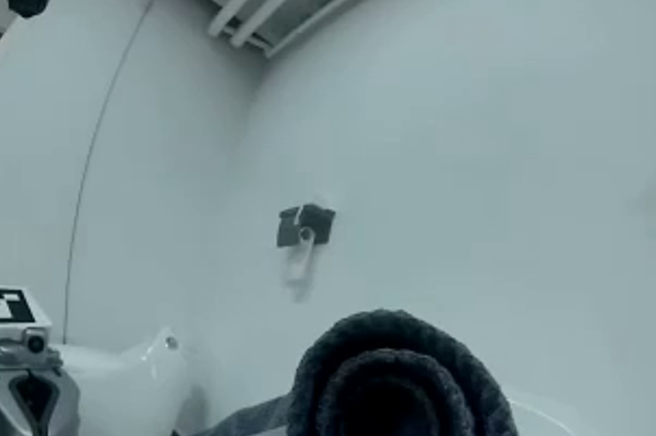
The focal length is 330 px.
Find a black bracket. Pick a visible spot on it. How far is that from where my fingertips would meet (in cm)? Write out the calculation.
Where the fingertips would meet: at (347, 416), depth: about 10.7 cm
Black bracket: at (306, 219), depth: about 102.3 cm
Forward = object depth - fingertip depth = 102.3 - 10.7 = 91.6 cm
Right of the fingertips: about -18.7 cm
Down from the fingertips: about -18.5 cm
Total distance = sqrt(forward^2 + right^2 + down^2) = sqrt(91.6^2 + (-18.7)^2 + (-18.5)^2) = 95.3 cm
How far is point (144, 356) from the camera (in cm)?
103.2
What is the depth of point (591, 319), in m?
0.51
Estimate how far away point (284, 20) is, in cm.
207.7
